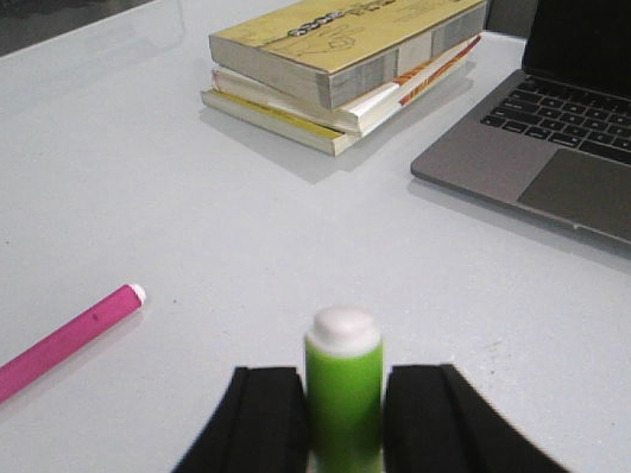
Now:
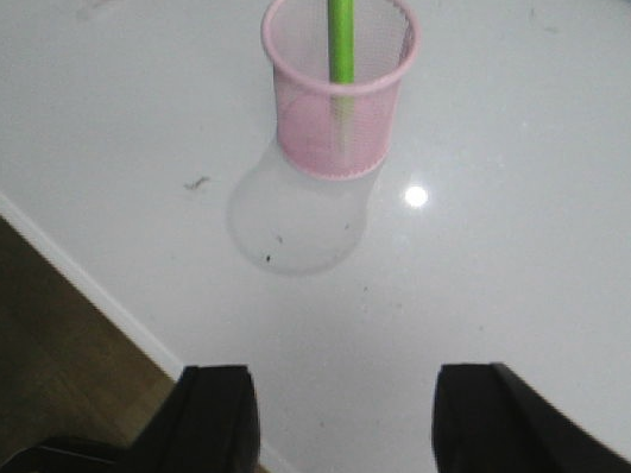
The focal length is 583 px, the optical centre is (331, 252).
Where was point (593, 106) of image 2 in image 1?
out of view
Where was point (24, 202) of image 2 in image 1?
out of view
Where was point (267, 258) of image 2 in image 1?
out of view
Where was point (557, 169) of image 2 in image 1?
out of view
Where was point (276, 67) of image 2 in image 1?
out of view
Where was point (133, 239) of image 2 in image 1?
out of view
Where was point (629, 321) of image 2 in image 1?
out of view
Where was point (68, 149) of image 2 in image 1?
out of view
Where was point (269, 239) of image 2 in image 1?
out of view
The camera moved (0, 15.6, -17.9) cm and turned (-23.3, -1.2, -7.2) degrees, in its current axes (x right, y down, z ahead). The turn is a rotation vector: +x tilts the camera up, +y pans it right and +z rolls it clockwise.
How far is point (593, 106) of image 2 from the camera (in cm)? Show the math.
Same point in image 1: out of view, so can't triangulate
Estimated depth: about 44.1 cm
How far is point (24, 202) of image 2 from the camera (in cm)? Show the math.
Same point in image 1: out of view, so can't triangulate
Estimated depth: about 38.6 cm
